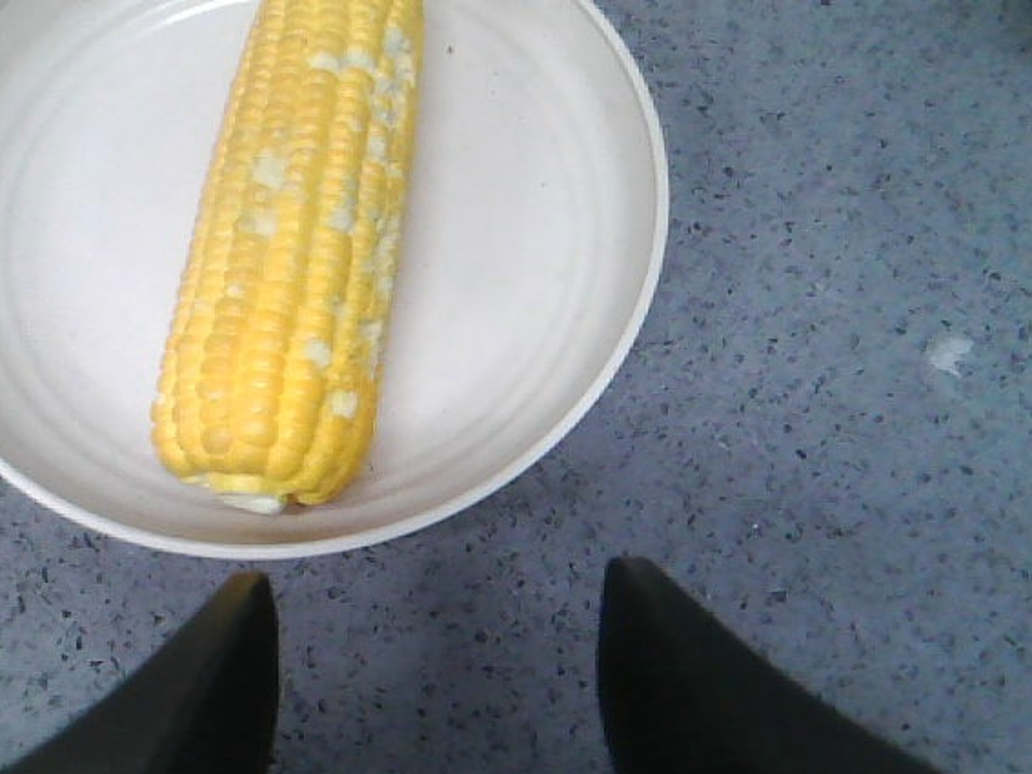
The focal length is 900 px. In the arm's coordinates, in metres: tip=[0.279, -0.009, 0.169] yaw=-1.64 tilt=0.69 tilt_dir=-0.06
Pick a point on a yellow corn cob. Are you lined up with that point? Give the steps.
Yellow corn cob: at (264, 408)
Going straight down, the gripper lands at: (428, 648)
Gap right in the picture ~ -0.033 m
Gap up in the picture ~ 0.045 m
Picture right, in the arm's axes = (cos(yaw), sin(yaw)) = (cos(-1.64), sin(-1.64)) = (-0.069, -0.998)
Picture up, in the arm's axes = (-sin(yaw), cos(yaw)) = (0.998, -0.069)
Move = gap right * picture right + gap up * picture up = -0.033 * (-0.069, -0.998) + 0.045 * (0.998, -0.069) = (0.047, 0.030) m
New position = tip + move = (0.279, -0.009) + (0.047, 0.030) = (0.326, 0.021) m
Distance to move = sqrt(0.047**2 + 0.030**2) = 0.056 m
Lined up (within 0.02 m)? 0.056 >= 0.02, so no
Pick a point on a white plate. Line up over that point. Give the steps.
White plate: at (50, 164)
Going straight down, the gripper lands at: (428, 648)
Gap right in the picture ~ -0.104 m
Gap up in the picture ~ 0.127 m
Picture right, in the arm's axes = (cos(yaw), sin(yaw)) = (cos(-1.64), sin(-1.64)) = (-0.069, -0.998)
Picture up, in the arm's axes = (-sin(yaw), cos(yaw)) = (0.998, -0.069)
Move = gap right * picture right + gap up * picture up = -0.104 * (-0.069, -0.998) + 0.127 * (0.998, -0.069) = (0.134, 0.095) m
New position = tip + move = (0.279, -0.009) + (0.134, 0.095) = (0.413, 0.086) m
Distance to move = sqrt(0.134**2 + 0.095**2) = 0.164 m
Lined up before the move (within 0.02 m)? 0.164 >= 0.02, so no
